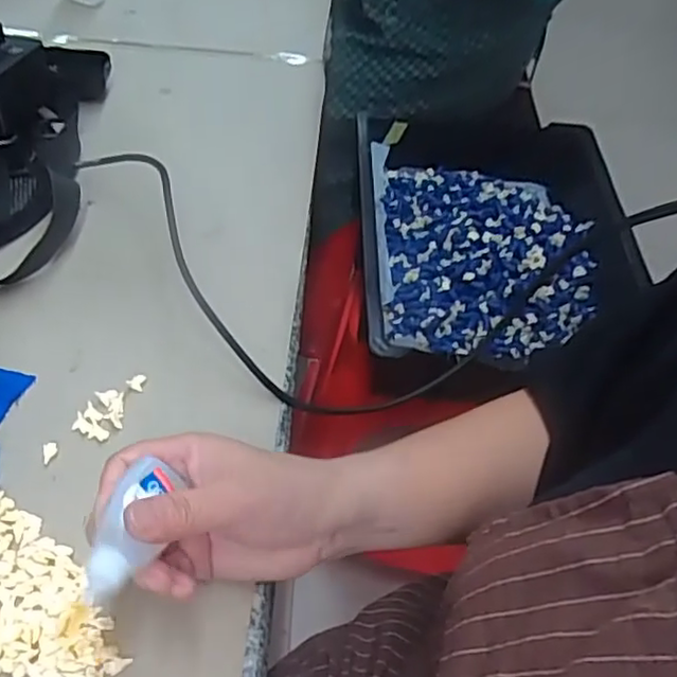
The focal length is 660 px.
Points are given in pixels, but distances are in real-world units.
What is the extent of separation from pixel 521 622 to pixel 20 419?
295 mm

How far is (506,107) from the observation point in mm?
1059

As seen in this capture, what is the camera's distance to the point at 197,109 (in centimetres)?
65.4

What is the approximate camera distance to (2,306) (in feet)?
1.411

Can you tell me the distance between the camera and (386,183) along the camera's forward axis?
0.999 metres

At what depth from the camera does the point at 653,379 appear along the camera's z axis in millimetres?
303

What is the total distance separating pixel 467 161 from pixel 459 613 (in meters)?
0.834

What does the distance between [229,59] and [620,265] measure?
0.522 metres

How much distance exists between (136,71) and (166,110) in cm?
5.3

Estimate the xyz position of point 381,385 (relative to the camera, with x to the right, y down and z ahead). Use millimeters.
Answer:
(39, 56, 737)

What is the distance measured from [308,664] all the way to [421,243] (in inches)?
22.66

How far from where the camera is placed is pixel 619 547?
0.230 meters

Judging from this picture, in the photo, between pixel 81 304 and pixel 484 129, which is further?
pixel 484 129

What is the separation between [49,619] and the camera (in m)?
0.289

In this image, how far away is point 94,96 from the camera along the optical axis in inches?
24.34

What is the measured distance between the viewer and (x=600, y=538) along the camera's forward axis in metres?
0.238

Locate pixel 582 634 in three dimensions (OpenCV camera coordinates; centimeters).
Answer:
(7.7, 9.7, 22.2)

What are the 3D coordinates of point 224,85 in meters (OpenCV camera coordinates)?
(-0.120, -0.242, 0.677)

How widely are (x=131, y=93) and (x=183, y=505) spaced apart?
491 mm
